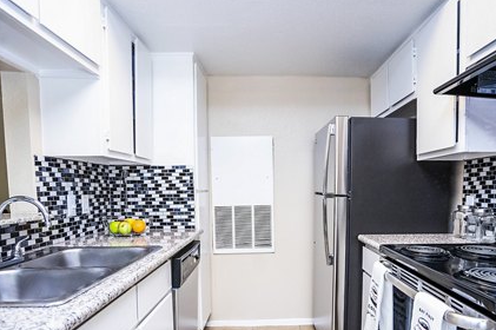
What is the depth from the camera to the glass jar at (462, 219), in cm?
183.0
